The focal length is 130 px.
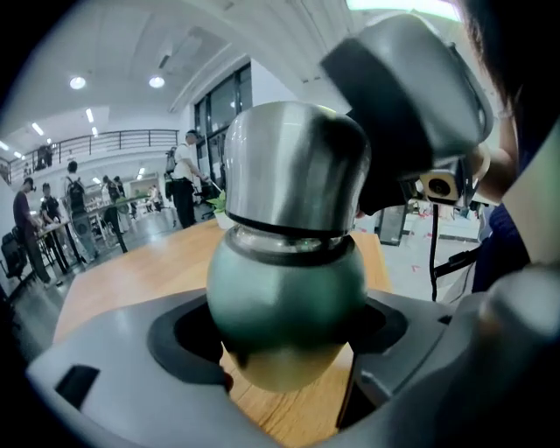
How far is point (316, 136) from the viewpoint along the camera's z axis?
41 mm

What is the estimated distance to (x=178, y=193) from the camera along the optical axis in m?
1.733

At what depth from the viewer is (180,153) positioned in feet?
4.938

